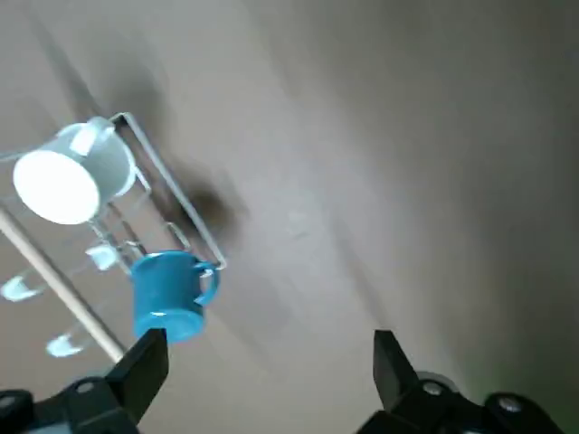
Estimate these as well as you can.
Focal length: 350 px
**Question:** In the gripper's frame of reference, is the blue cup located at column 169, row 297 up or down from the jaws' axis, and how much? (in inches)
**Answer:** 1.6 inches down

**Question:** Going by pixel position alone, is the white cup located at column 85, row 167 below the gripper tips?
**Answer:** No

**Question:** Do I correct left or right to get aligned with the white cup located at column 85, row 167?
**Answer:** Left

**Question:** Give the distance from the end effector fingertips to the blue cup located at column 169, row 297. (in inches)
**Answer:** 7.7 inches

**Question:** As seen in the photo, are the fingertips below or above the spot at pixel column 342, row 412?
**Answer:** Above

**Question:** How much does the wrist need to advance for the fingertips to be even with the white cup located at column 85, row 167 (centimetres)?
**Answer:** 13.4 centimetres

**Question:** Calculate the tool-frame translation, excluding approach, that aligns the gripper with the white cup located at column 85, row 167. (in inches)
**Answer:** 6.3 inches to the left / 3.1 inches up

